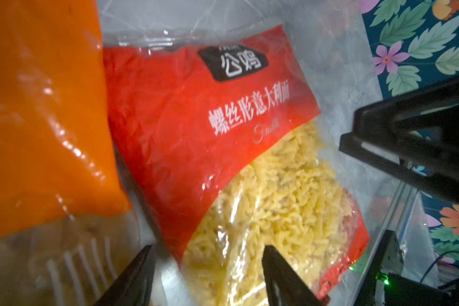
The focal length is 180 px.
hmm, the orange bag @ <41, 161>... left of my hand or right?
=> left
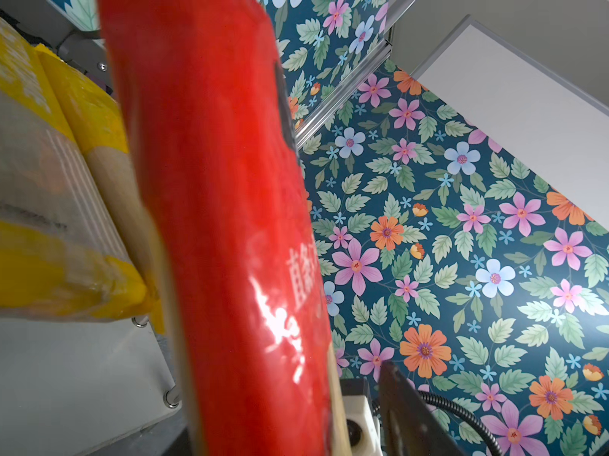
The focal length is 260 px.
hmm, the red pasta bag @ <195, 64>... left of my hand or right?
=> left
